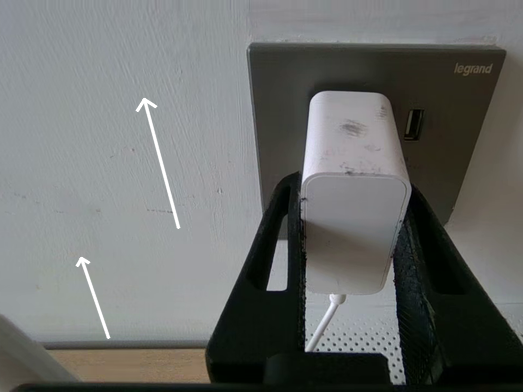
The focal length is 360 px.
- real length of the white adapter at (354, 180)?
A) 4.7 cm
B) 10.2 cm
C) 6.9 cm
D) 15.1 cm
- C
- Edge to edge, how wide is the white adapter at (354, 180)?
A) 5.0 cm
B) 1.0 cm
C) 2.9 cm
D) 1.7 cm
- C
